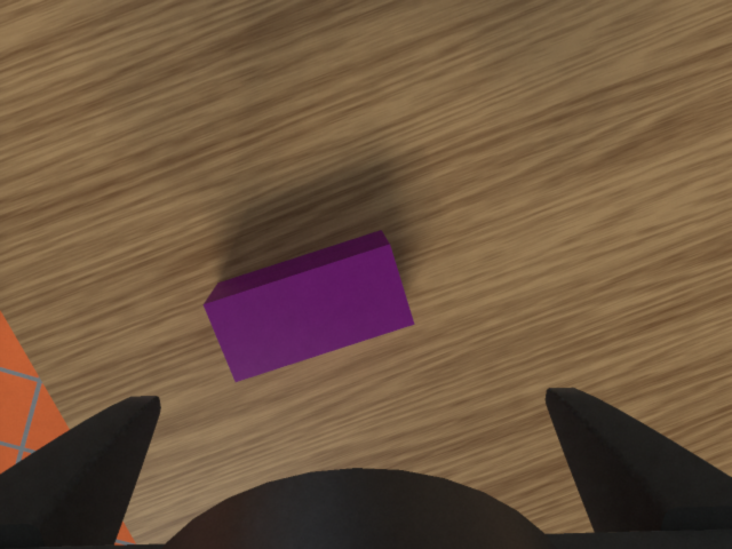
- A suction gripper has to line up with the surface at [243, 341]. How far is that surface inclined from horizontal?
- ~0 degrees
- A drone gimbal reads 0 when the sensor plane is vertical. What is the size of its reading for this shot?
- ~75 degrees
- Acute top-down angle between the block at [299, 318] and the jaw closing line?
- ~17 degrees
